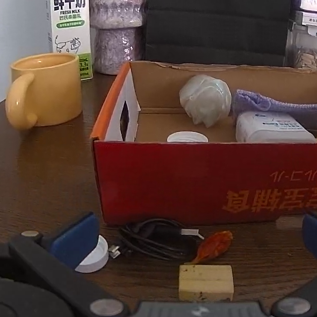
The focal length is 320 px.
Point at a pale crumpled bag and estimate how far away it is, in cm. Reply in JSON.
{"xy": [205, 99], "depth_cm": 36.2}
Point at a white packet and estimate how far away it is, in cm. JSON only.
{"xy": [271, 127], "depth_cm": 29.1}
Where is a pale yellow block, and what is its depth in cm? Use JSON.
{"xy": [205, 282], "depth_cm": 16.8}
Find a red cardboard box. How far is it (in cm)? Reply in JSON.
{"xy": [271, 179], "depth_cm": 21.3}
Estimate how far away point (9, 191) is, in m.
0.246
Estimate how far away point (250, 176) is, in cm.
21.0
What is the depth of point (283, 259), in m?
0.201
